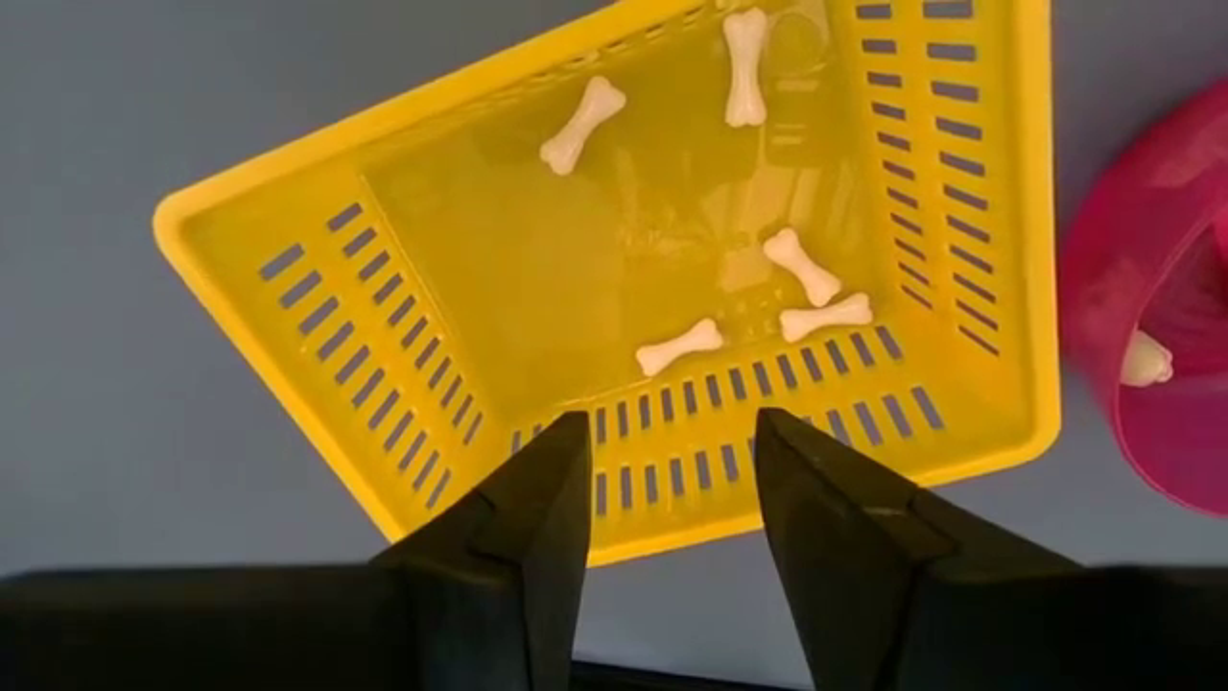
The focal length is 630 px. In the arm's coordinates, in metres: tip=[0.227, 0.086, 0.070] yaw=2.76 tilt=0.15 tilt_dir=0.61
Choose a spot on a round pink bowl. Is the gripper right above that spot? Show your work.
Round pink bowl: at (1144, 246)
Going straight down, the gripper lands at: (676, 287)
Error right in the picture ~ 0.101 m
Error up in the picture ~ 0.023 m
Picture right, in the arm's axes = (cos(yaw), sin(yaw)) = (cos(2.76), sin(2.76)) = (-0.928, 0.372)
Picture up, in the arm's axes = (-sin(yaw), cos(yaw)) = (-0.372, -0.928)
Move = error right * picture right + error up * picture up = 0.101 * (-0.928, 0.372) + 0.023 * (-0.372, -0.928) = (-0.102, 0.016) m
Target = tip + move = (0.227, 0.086) + (-0.102, 0.016) = (0.125, 0.102) m
Length of the move = sqrt((-0.102)**2 + 0.016**2) = 0.103 m
Lined up (within 0.02 m)? 0.103 >= 0.02, so no
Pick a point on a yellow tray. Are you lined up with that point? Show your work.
Yellow tray: at (436, 285)
Going straight down, the gripper lands at: (676, 287)
Error right in the picture ~ -0.068 m
Error up in the picture ~ 0.000 m
Picture right, in the arm's axes = (cos(yaw), sin(yaw)) = (cos(2.76), sin(2.76)) = (-0.928, 0.372)
Picture up, in the arm's axes = (-sin(yaw), cos(yaw)) = (-0.372, -0.928)
Move = error right * picture right + error up * picture up = -0.068 * (-0.928, 0.372) + 0.000 * (-0.372, -0.928) = (0.063, -0.025) m
Target = tip + move = (0.227, 0.086) + (0.063, -0.025) = (0.290, 0.061) m
Length of the move = sqrt(0.063**2 + (-0.025)**2) = 0.068 m
Lined up (within 0.02 m)? 0.068 >= 0.02, so no
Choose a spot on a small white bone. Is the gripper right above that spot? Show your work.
Small white bone: at (603, 102)
Going straight down, the gripper lands at: (676, 287)
Error right in the picture ~ -0.020 m
Error up in the picture ~ 0.049 m
Picture right, in the arm's axes = (cos(yaw), sin(yaw)) = (cos(2.76), sin(2.76)) = (-0.928, 0.372)
Picture up, in the arm's axes = (-sin(yaw), cos(yaw)) = (-0.372, -0.928)
Move = error right * picture right + error up * picture up = -0.020 * (-0.928, 0.372) + 0.049 * (-0.372, -0.928) = (0.000, -0.053) m
Target = tip + move = (0.227, 0.086) + (0.000, -0.053) = (0.227, 0.033) m
Length of the move = sqrt(0.000**2 + (-0.053)**2) = 0.053 m
Lined up (within 0.02 m)? 0.053 >= 0.02, so no
